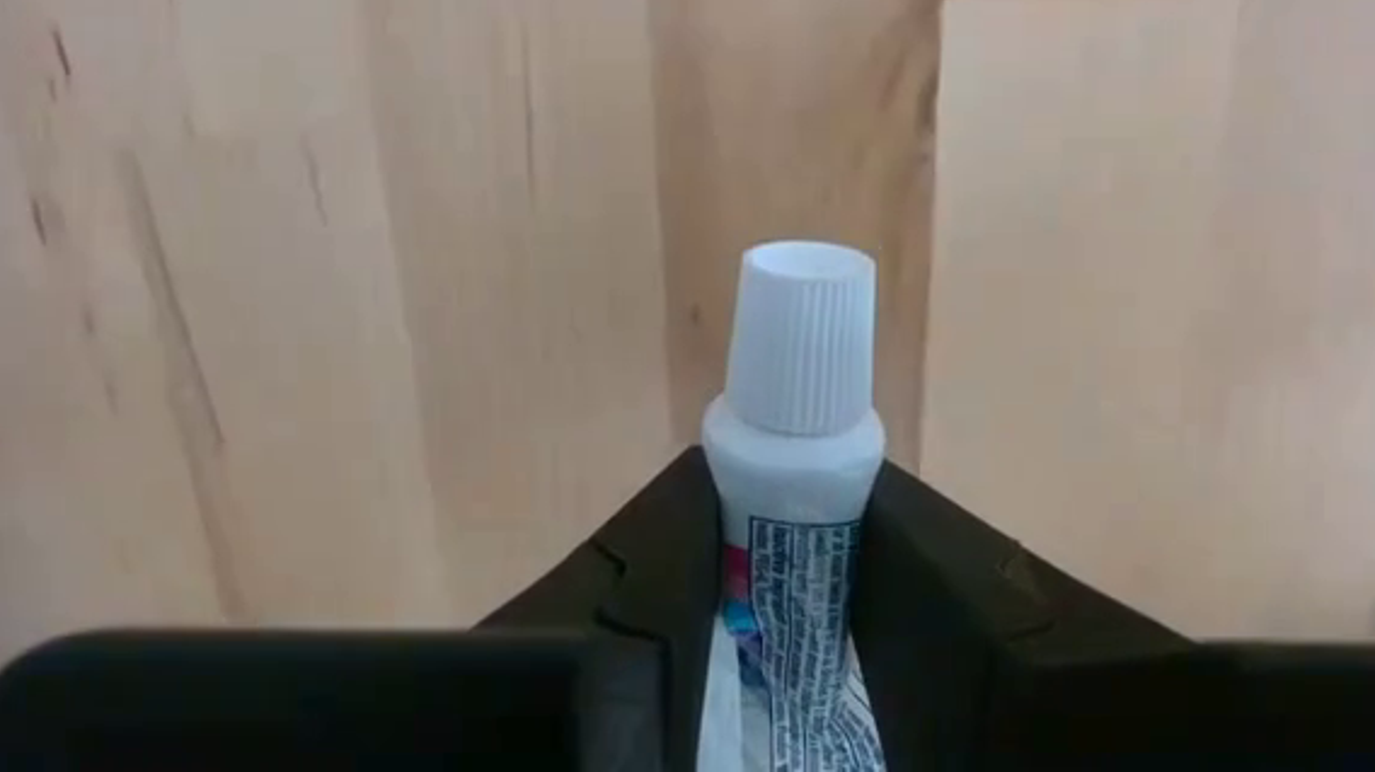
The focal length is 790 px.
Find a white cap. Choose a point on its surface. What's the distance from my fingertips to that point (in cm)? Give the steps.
Where the fingertips would meet: at (792, 478), depth ≈ 10.9 cm
White cap: at (802, 347), depth ≈ 8.6 cm
Ahead = object depth - fingertip depth = 8.6 - 10.9 = -2.3 cm
Right of the fingertips ≈ -0.1 cm
Down from the fingertips ≈ -1.8 cm
Total distance = sqrt(ahead^2 + right^2 + down^2) = sqrt((-2.3)^2 + (-0.1)^2 + (-1.8)^2) = 2.9 cm
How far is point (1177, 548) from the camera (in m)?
0.147
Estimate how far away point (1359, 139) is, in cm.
12.7
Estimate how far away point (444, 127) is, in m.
0.130
